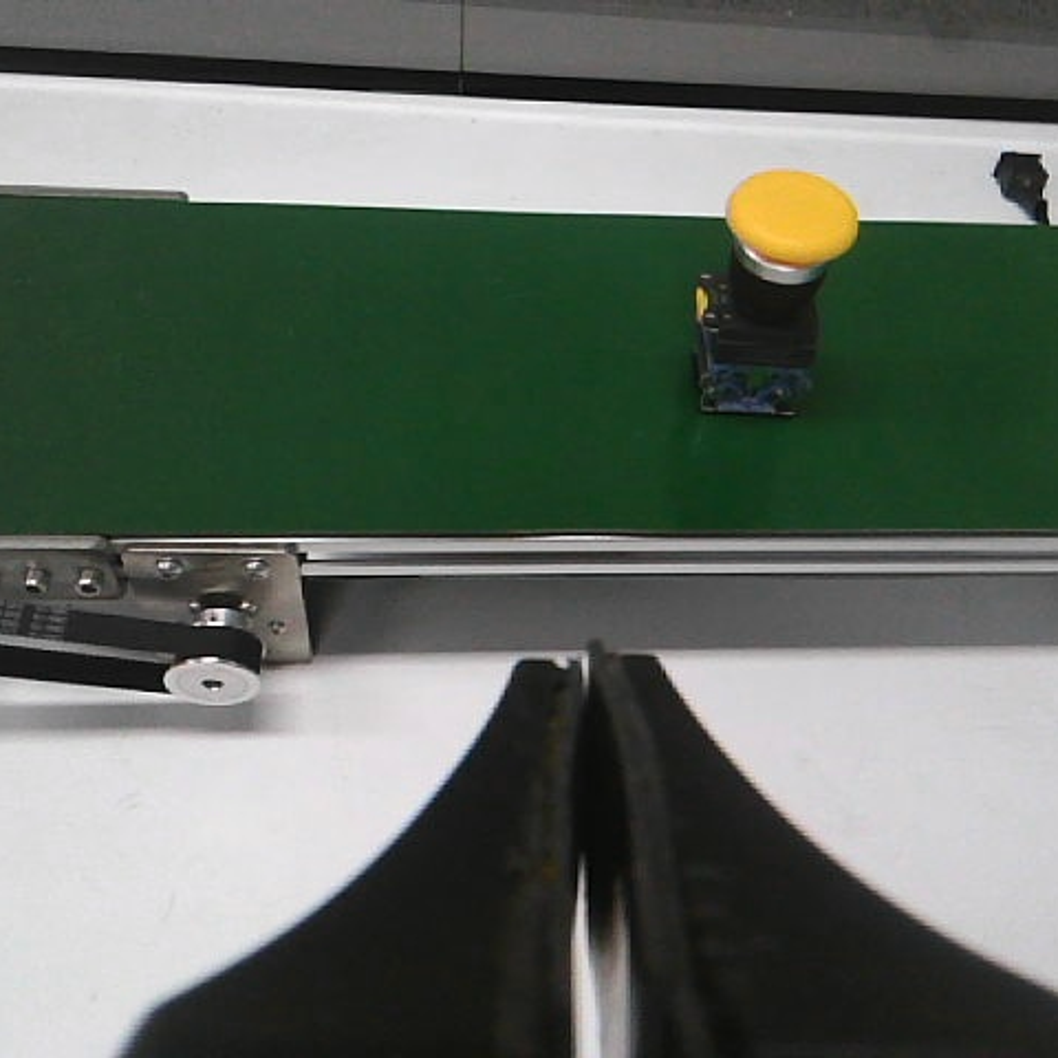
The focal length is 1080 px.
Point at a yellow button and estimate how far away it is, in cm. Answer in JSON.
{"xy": [794, 219], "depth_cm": 31.0}
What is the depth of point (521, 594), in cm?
38.9
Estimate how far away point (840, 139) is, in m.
0.576
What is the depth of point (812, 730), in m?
0.367
